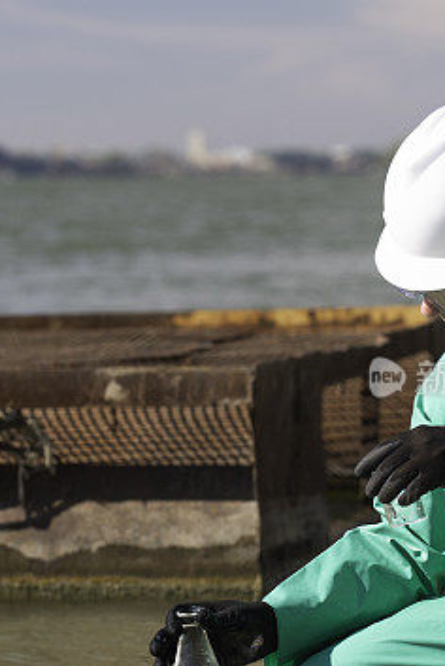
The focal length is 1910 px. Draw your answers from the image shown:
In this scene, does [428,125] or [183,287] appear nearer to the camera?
[428,125]

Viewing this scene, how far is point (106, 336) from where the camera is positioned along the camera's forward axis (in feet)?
31.3

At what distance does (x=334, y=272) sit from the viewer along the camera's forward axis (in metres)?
35.1

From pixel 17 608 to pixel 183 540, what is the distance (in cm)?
62

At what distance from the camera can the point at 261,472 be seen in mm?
6396

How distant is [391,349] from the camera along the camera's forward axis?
7536 millimetres

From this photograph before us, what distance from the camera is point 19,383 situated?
6.42 m

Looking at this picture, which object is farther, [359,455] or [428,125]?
[359,455]

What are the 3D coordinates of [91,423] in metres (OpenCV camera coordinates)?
(-0.45, 0.31, 6.52)

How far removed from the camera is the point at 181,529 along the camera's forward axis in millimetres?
6516

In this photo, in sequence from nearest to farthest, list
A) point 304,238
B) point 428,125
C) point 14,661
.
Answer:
point 428,125 < point 14,661 < point 304,238

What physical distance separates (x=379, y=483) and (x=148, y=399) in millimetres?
2993

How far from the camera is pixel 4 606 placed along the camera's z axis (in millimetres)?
6565

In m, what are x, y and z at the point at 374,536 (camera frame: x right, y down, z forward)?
(0.31, 0.42, 3.94)

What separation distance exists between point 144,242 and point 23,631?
48375 millimetres

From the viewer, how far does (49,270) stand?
130 feet

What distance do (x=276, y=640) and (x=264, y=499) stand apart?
8.49 ft

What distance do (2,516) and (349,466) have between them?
1795 millimetres

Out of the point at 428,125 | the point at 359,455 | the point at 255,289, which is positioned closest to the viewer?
the point at 428,125

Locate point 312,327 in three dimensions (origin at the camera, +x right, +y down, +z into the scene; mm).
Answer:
(468, -29, 9999)

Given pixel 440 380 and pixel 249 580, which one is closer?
pixel 440 380

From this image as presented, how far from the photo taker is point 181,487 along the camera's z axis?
21.5 ft

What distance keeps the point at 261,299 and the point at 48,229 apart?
118 feet
